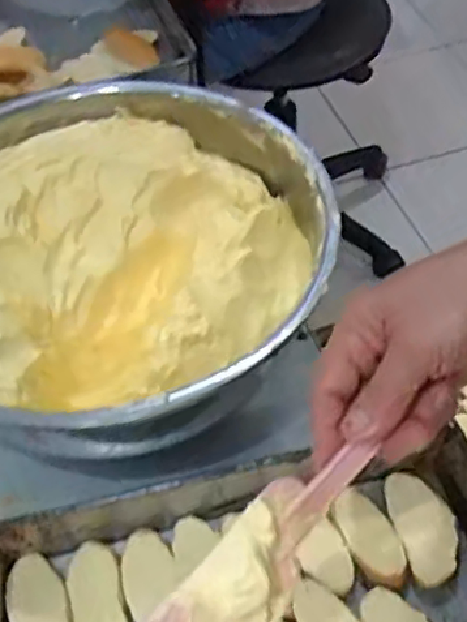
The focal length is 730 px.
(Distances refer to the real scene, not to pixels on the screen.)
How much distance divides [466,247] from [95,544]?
14.30 inches

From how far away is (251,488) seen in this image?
54.5cm

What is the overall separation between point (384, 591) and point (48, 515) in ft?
0.823

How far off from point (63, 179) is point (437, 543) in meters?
0.421

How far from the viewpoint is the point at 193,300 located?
62.2cm

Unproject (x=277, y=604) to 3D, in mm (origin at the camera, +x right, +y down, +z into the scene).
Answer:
(20, 133, 317)

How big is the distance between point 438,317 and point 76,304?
0.366 metres

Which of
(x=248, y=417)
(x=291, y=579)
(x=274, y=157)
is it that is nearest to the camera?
(x=291, y=579)

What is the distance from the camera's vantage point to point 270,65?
3.855 feet

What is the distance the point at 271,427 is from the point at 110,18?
660 millimetres

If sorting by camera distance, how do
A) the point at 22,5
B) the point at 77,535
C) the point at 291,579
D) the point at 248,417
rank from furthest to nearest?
1. the point at 22,5
2. the point at 248,417
3. the point at 77,535
4. the point at 291,579

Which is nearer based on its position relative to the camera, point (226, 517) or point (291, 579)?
point (291, 579)

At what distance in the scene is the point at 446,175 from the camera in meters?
1.931

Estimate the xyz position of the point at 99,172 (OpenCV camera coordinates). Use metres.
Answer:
(-0.111, -0.113, 0.633)

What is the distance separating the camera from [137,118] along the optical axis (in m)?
0.691

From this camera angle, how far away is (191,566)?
1.752 feet

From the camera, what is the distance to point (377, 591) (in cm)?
51.3

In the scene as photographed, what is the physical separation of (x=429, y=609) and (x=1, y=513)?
0.342 meters

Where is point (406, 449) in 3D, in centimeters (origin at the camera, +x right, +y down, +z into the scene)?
(8.3, 6.7, 34.4)

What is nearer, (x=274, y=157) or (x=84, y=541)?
(x=84, y=541)

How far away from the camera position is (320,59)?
1.204 m

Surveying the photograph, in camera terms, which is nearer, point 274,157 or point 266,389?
point 266,389

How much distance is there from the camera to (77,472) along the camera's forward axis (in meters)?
0.593
